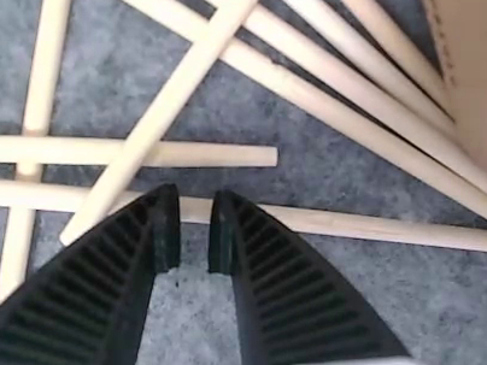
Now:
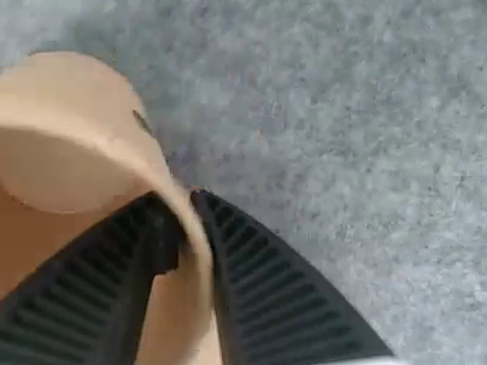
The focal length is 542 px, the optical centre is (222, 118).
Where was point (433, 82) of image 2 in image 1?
out of view
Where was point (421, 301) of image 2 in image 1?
out of view
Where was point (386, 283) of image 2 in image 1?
out of view
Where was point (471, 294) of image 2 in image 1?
out of view
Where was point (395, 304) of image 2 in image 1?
out of view
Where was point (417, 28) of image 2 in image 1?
out of view
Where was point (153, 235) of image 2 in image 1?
on the gripper
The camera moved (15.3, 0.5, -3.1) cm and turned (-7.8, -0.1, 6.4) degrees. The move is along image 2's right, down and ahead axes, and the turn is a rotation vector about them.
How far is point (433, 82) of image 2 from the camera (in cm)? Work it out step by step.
Same point in image 1: out of view, so can't triangulate
Depth by eye ≈ 19.4 cm
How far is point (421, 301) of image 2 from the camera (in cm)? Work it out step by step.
Same point in image 1: out of view, so can't triangulate
Depth by eye ≈ 22.2 cm
